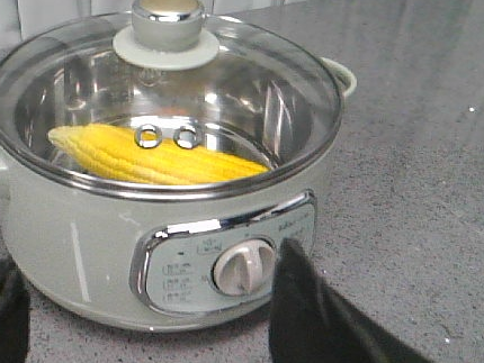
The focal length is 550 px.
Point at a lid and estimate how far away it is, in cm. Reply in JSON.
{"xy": [168, 71], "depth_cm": 33.4}
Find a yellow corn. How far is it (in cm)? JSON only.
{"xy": [106, 150], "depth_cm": 40.0}
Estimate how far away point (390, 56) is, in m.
0.724
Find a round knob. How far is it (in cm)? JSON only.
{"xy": [243, 270], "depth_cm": 31.5}
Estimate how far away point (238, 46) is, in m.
0.444
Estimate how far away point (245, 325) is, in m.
0.388
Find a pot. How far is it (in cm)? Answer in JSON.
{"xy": [141, 256], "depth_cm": 30.5}
